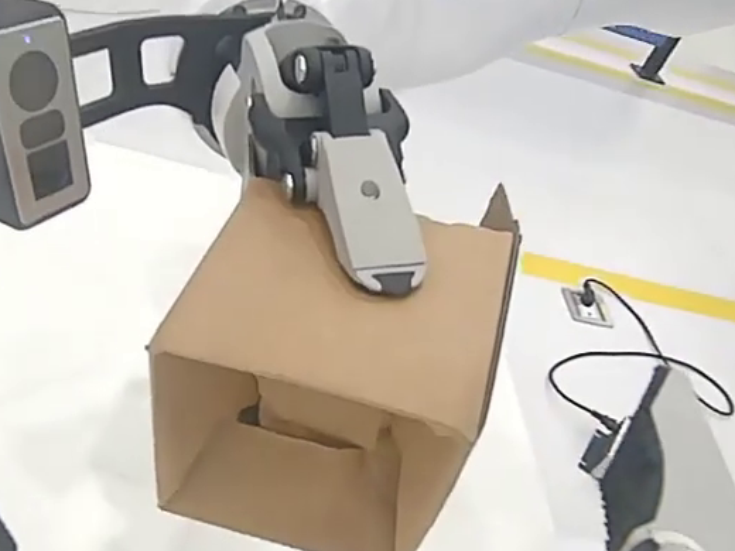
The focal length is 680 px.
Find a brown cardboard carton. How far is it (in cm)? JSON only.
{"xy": [290, 277], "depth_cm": 17.9}
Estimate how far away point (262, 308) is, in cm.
17.0
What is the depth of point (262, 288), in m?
0.175
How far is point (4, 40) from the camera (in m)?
0.191
